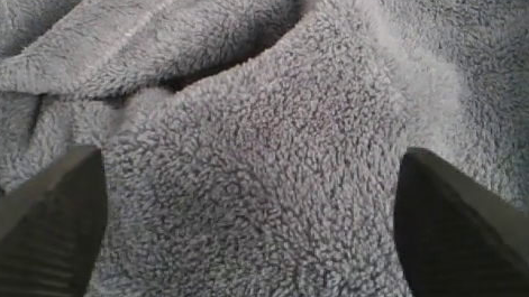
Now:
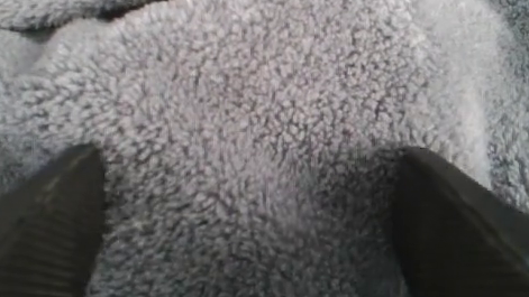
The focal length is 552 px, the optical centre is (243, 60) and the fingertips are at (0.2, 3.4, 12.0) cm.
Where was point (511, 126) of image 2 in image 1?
[473, 164]
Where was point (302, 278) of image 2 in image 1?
[321, 281]
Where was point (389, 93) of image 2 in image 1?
[377, 132]
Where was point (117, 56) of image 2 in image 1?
[180, 119]
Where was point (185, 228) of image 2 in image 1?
[232, 240]
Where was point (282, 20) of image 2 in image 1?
[295, 89]
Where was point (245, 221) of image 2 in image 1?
[270, 239]
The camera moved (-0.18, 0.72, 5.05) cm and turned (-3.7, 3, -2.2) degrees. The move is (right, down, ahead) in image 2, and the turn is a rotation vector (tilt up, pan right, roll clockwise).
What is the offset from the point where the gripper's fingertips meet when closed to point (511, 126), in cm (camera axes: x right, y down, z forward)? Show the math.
Same point in image 1: (473, 164)
Lens distortion: small
Corrected for the turn = (473, 164) rotated by (3.7, -3, 2.2) degrees = (434, 134)
Parallax in x = 434 - 511 = -77 px
Pixels from centre = 434 - 243 = 191 px
Depth = (focal length × move right - pixels from centre × move ahead) / parallax = (552 × (-0.18) - 191 × 5.05) / (-77) = (-99.36 - 964.55) / (-77) = -1063.91 / (-77) = 13.8 cm
Right of the camera = (x - centre x) × depth / focal length = (511 - 243) × 13.8 / 552 = 6.7 cm
Down from the camera = (y - centre y) × depth / focal length = (126 - 60) × 13.8 / 552 = 1.7 cm
Offset = (right, down, depth) - fingertips = (6.7, 1.7, 13.8) - (0.2, 3.4, 12.0) = (6.5, -1.7, 1.8) cm
If I closed now, would that point be between the fingertips? no
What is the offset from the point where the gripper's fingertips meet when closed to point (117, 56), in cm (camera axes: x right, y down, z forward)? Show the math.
Same point in image 1: (180, 119)
Lens distortion: small
Corrected for the turn = (180, 119) rotated by (3.7, -3, 2.2) degrees = (149, 80)
Parallax in x = 149 - 117 = 32 px
Pixels from centre = 149 - 243 = -94 px
Depth = (focal length × move right - pixels from centre × move ahead) / parallax = (552 × (-0.18) - (-94) × 5.05) / 32 = (-99.36 - (-474.7)) / 32 = 375.34 / 32 = 11.7 cm
Right of the camera = (x - centre x) × depth / focal length = (117 - 243) × 11.7 / 552 = -2.7 cm
Down from the camera = (y - centre y) × depth / focal length = (56 - 60) × 11.7 / 552 = -0.1 cm
Offset = (right, down, depth) - fingertips = (-2.7, -0.1, 11.7) - (0.2, 3.4, 12.0) = (-2.9, -3.5, -0.3) cm
If I closed now, would that point be between the fingertips? no
